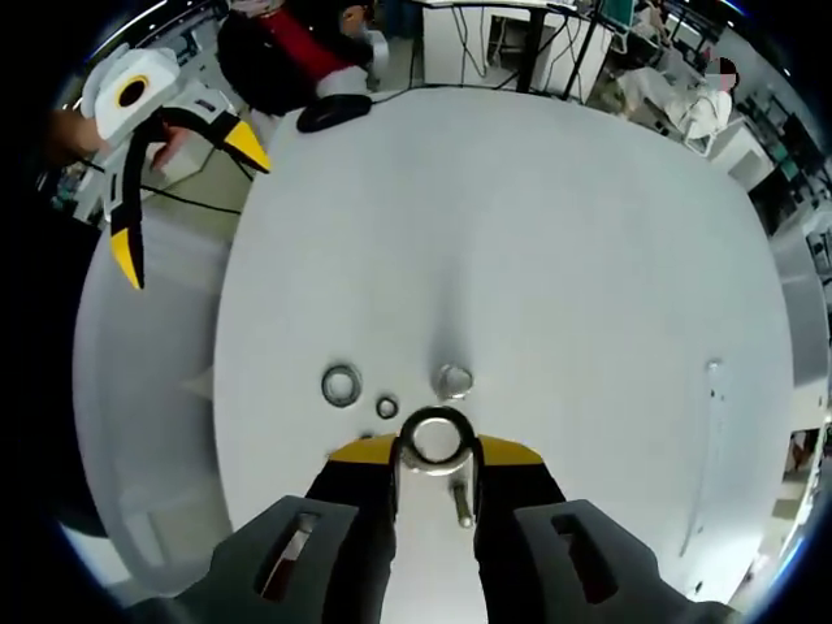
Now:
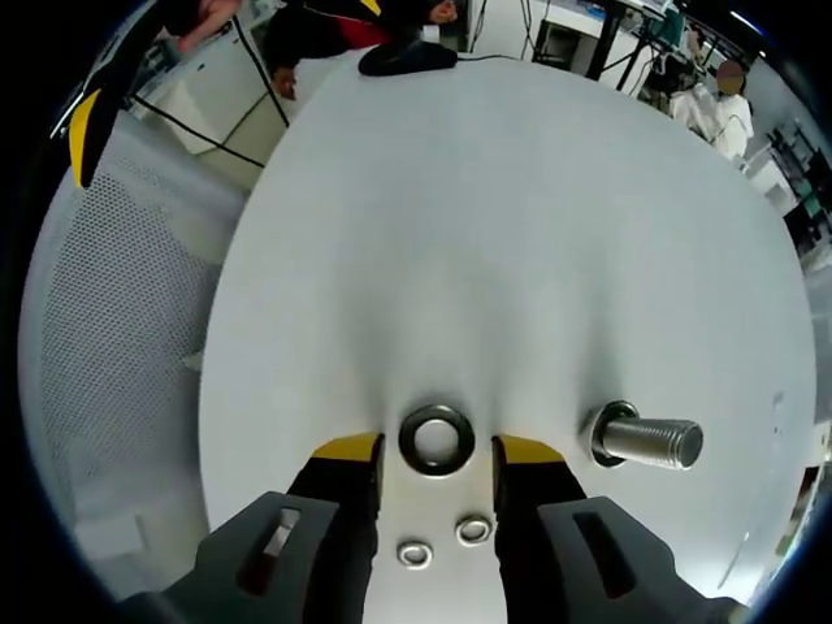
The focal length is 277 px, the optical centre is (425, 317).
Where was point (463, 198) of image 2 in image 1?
[358, 239]
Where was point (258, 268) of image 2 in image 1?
[244, 298]
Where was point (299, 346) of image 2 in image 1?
[271, 341]
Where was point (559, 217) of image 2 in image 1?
[423, 240]
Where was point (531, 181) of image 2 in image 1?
[406, 216]
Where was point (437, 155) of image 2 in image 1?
[345, 208]
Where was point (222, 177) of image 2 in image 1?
[211, 236]
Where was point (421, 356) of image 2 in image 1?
[333, 340]
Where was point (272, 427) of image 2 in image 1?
[259, 390]
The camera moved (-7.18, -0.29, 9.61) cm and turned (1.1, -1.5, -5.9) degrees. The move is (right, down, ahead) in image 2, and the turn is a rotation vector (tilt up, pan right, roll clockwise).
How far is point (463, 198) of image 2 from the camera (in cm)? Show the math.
Same point in image 1: (358, 239)
Lens distortion: too large to triangulate
Depth ~ 15.4 cm
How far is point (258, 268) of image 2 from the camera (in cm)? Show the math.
Same point in image 1: (244, 298)
Lens distortion: too large to triangulate
Depth ~ 14.7 cm
